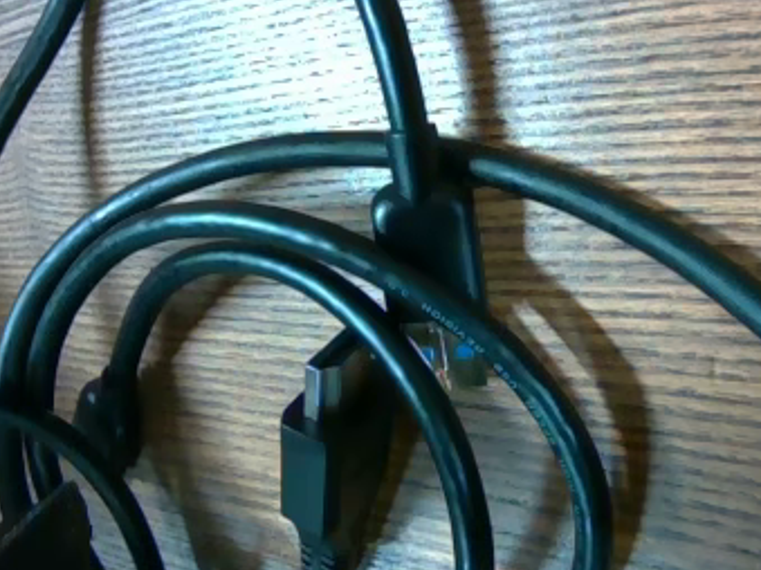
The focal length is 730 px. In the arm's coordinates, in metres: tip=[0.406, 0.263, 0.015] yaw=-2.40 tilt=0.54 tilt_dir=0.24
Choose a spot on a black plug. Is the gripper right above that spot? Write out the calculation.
Black plug: at (328, 456)
Where the gripper would land: (490, 487)
Offset right in the picture: about -0.026 m
Offset up in the picture: about 0.002 m
Picture right, in the arm's axes = (cos(yaw), sin(yaw)) = (cos(-2.40), sin(-2.40)) = (-0.737, -0.675)
Picture up, in the arm's axes = (-sin(yaw), cos(yaw)) = (0.675, -0.737)
Move = offset right * picture right + offset up * picture up = -0.026 * (-0.737, -0.675) + 0.002 * (0.675, -0.737) = (0.021, 0.016) m
Target = tip + move = (0.406, 0.263) + (0.021, 0.016) = (0.427, 0.279) m
Length of the move = sqrt(0.021^2 + 0.016^2) = 0.026 m
Lined up (within 0.02 m)? 0.026 >= 0.02, so no
